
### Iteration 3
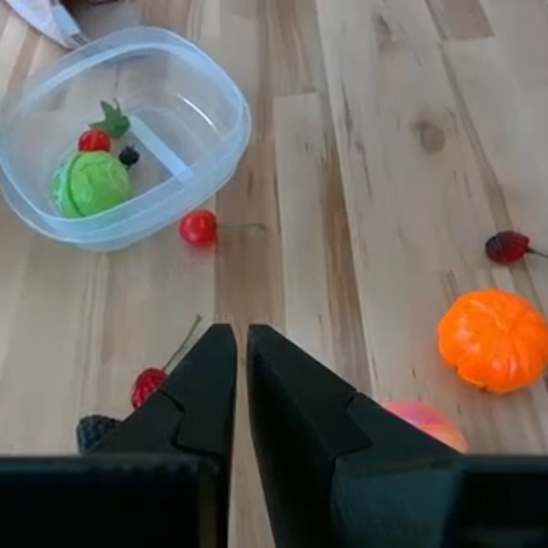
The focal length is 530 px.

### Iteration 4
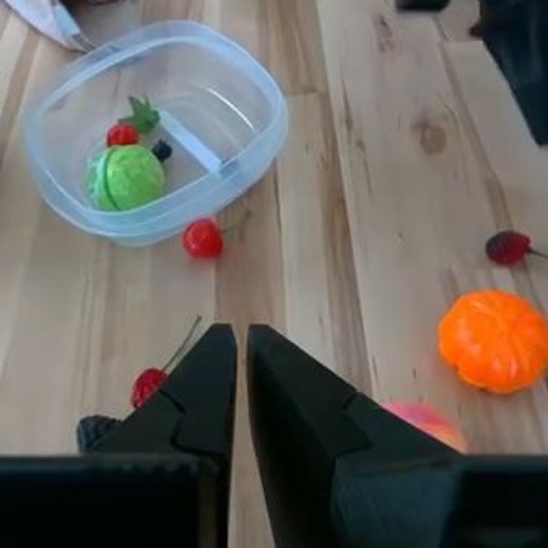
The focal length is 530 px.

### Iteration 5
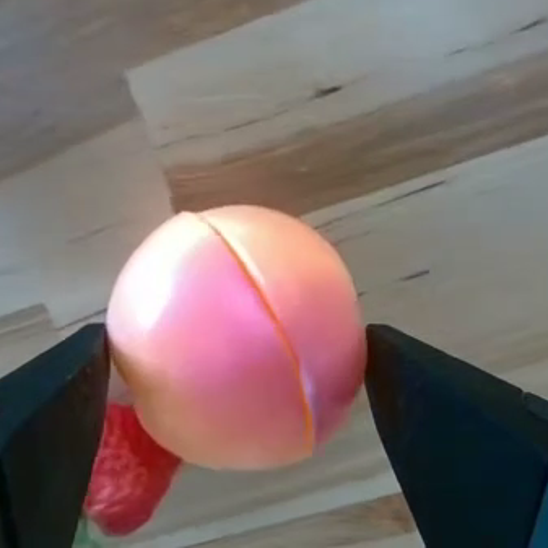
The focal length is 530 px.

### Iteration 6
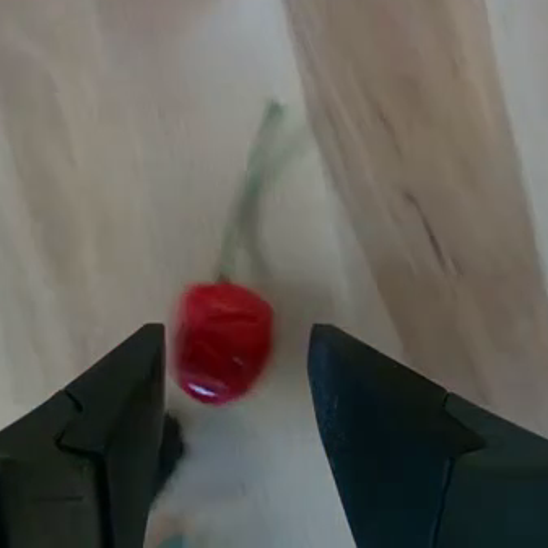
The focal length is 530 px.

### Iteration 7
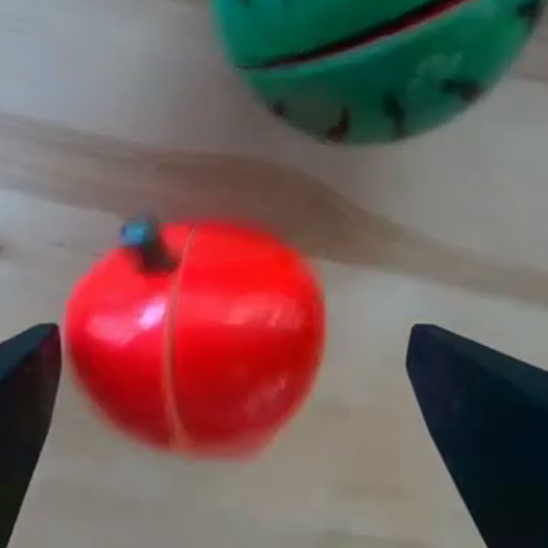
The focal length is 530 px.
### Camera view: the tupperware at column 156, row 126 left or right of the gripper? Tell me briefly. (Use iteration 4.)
Horizontally, the tupperware at column 156, row 126 is offset from the gripper to the left.

